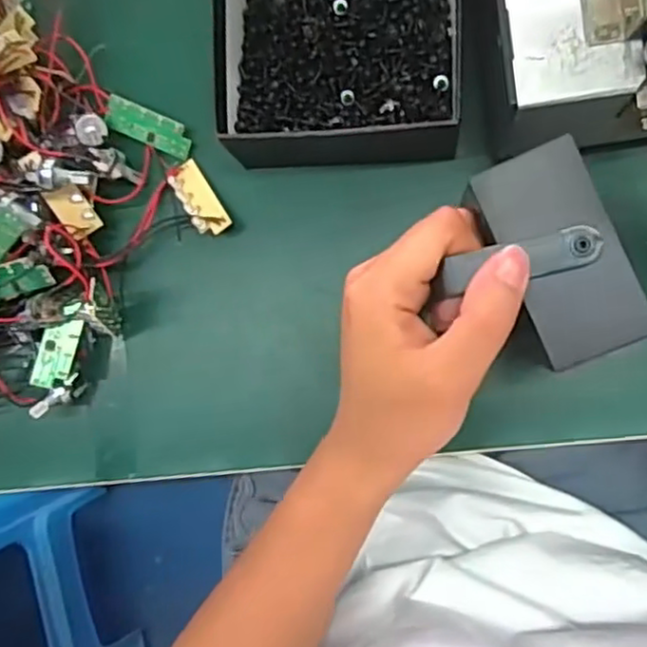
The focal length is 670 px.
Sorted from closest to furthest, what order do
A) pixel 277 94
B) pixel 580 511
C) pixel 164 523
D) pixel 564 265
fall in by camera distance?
1. pixel 564 265
2. pixel 277 94
3. pixel 580 511
4. pixel 164 523

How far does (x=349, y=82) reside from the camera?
34.0 cm

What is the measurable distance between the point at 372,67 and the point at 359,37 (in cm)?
1.7

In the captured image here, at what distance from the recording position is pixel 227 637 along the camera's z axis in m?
0.343

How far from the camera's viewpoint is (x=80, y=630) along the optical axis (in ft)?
3.284

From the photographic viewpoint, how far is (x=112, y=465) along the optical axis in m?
0.359

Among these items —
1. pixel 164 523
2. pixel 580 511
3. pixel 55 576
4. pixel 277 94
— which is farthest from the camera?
pixel 164 523

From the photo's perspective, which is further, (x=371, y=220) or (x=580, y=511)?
(x=580, y=511)

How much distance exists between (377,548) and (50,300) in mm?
261

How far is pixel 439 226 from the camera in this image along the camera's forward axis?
0.823 feet

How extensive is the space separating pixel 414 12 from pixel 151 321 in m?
0.208

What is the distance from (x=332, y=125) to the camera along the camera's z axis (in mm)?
330

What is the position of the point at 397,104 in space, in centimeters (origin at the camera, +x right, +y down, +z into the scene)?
(3.6, -10.7, 33.0)

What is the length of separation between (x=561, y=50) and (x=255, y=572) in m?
0.269

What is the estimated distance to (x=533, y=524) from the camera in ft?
1.398

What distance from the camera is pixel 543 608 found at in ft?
1.271

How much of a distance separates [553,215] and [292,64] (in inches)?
6.57

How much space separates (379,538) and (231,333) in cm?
18.9

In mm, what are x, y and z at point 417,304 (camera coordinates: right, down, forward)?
(36, -7, 256)

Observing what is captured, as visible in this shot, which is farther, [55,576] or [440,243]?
[55,576]

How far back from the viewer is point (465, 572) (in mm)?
408

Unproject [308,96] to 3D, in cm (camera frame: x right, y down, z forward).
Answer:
(-0.8, -11.4, 34.0)
